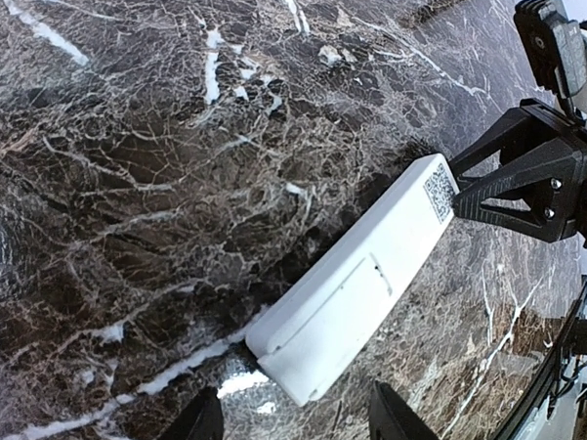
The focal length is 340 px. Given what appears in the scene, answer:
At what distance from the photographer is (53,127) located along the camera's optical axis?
0.314 ft

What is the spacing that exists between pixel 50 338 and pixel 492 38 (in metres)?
0.50

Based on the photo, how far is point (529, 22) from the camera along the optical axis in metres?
0.13

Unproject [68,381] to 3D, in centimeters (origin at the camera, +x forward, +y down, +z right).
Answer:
(8.9, 5.6, -7.8)

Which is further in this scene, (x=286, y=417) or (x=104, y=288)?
(x=286, y=417)

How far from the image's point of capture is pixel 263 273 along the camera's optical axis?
0.14 meters

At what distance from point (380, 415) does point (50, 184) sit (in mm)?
127

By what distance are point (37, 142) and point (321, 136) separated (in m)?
0.12

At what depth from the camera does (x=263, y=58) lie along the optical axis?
0.15 m

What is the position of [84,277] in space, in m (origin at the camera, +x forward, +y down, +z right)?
(0.098, 0.019, -0.071)

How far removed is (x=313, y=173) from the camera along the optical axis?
6.05 inches

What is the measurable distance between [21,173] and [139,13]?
82 mm

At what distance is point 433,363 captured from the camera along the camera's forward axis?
0.19 metres

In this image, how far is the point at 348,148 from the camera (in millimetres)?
167

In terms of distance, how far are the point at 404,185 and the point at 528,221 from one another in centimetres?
9.1

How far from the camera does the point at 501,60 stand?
13.21 inches

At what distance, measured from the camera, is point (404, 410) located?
7.3 centimetres

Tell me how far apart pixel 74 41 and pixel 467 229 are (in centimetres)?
26.0

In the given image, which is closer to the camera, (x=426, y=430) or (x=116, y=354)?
(x=426, y=430)

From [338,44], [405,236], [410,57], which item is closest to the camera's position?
[405,236]

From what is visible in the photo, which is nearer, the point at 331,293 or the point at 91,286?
the point at 91,286

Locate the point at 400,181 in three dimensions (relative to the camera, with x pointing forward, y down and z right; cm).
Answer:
(16.7, -2.0, 5.6)

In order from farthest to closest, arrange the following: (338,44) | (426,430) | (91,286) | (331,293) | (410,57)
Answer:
(410,57) → (338,44) → (331,293) → (91,286) → (426,430)
